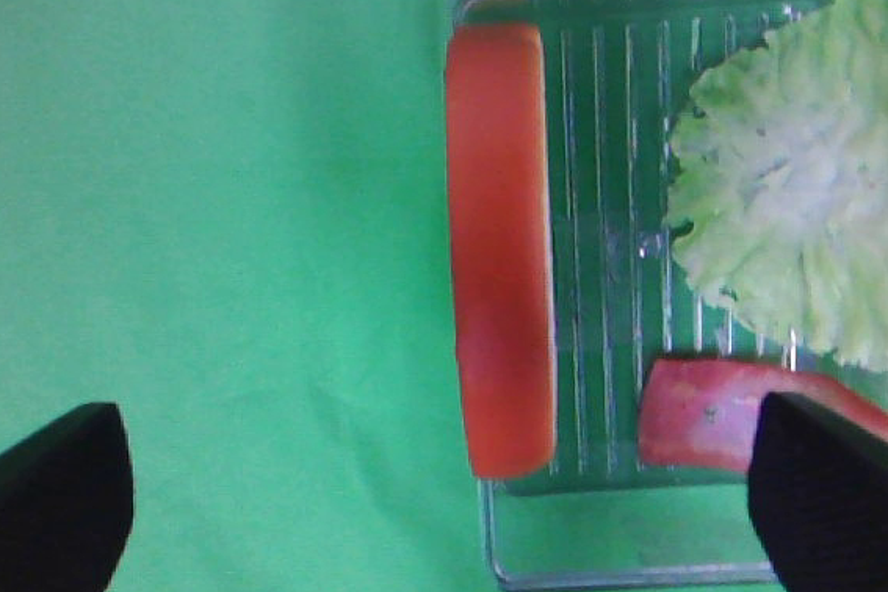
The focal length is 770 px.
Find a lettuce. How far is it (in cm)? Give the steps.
Location: (807, 198)
Opposite edges: (804, 16), (804, 340)
Size in pixels = 340 - 16 = 324 px
Physical size ≈ 11.2 cm
Distance from the camera = focal length × physical size / size in pixels = 770 × 11.2 / 324 = 26.6 cm
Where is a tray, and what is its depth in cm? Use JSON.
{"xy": [639, 10], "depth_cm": 26.5}
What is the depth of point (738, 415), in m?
0.285
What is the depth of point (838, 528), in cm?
9.9
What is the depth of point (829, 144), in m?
0.262
